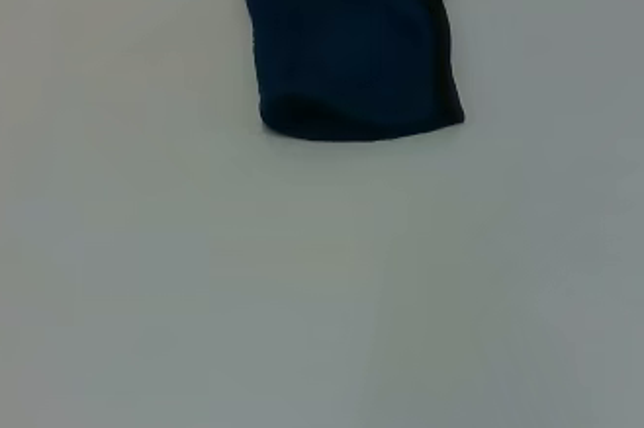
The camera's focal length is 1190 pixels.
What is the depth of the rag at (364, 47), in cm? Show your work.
Physical size ≈ 10.5 cm
Opposite edges: (255, 59), (448, 38)
Apparent size = √((448 - 255)² + (59 - 38)²) = 194 px
Depth = focal length · physical size / apparent size = 1190 · 10.5 / 194 = 64.4 cm
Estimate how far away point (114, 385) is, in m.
0.534
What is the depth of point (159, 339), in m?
0.547
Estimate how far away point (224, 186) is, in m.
0.595
